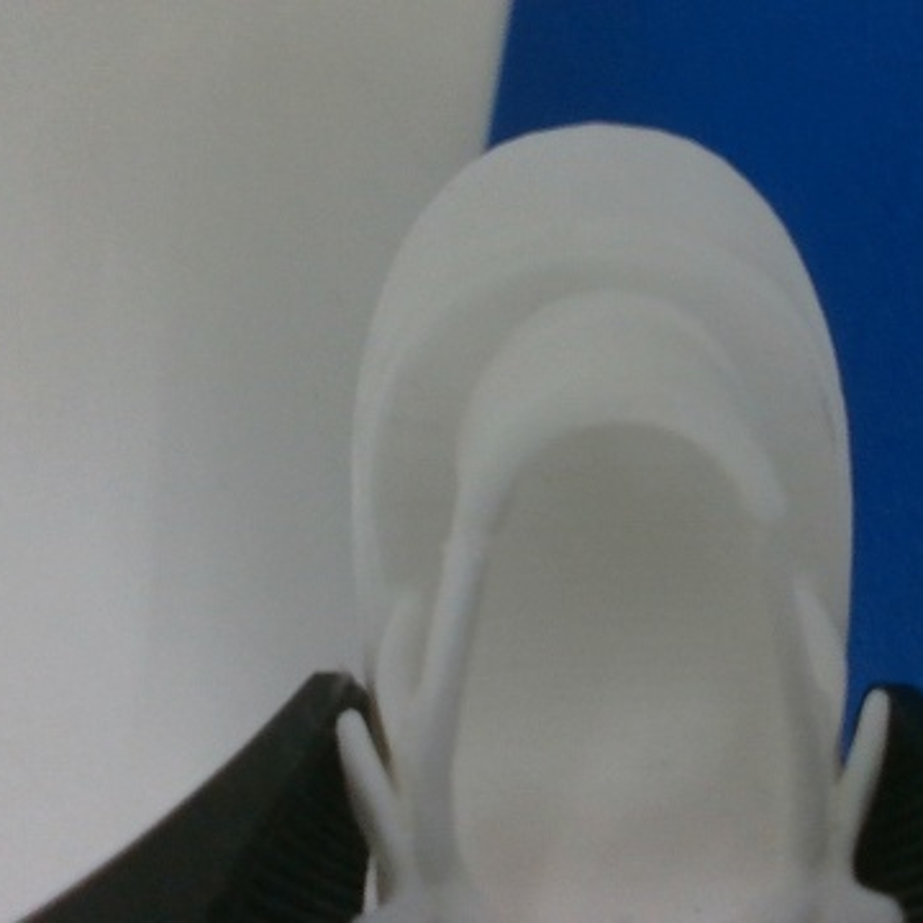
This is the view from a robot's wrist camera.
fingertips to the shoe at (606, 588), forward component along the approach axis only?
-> 1.4 cm
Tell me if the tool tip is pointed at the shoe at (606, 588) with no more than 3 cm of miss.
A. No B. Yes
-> B.
